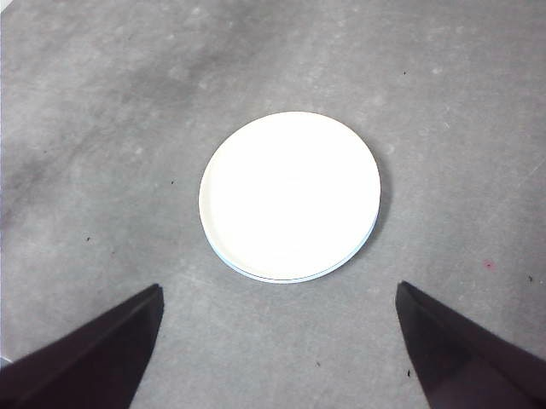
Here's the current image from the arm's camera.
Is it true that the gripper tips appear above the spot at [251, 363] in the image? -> yes
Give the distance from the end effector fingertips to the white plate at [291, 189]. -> 34.1 cm
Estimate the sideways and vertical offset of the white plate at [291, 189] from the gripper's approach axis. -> right: 1.4 cm and down: 7.9 cm
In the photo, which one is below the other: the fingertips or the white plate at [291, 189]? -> the fingertips
